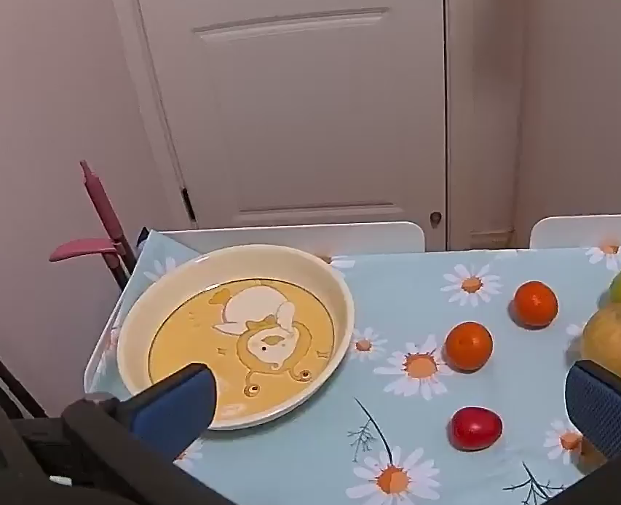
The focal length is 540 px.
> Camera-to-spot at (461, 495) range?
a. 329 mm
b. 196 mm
a
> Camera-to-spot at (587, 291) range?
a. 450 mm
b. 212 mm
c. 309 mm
a
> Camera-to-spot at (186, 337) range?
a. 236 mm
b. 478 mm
b
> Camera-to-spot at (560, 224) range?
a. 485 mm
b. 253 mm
a
